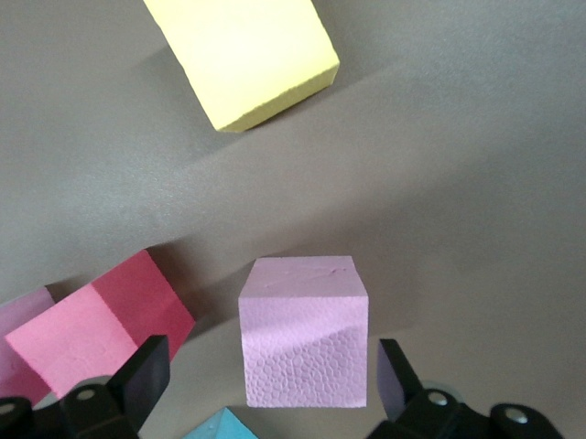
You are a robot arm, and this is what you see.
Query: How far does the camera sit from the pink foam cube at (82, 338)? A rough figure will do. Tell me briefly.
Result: About 18 centimetres.
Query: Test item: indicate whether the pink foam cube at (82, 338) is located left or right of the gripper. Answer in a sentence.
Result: I'm going with left.
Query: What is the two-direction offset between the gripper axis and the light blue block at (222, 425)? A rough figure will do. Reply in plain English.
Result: 4 centimetres left and 8 centimetres down in the gripper's own frame.
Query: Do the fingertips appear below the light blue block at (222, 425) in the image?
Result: No.
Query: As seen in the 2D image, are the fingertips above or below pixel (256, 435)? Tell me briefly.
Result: The fingertips appear above pixel (256, 435) in the 2D image.
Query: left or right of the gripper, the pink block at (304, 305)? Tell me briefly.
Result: Right, no doubt.
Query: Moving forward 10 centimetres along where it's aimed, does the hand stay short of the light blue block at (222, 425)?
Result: No
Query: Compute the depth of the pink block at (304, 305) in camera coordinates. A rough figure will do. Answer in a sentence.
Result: It's 17 centimetres away.
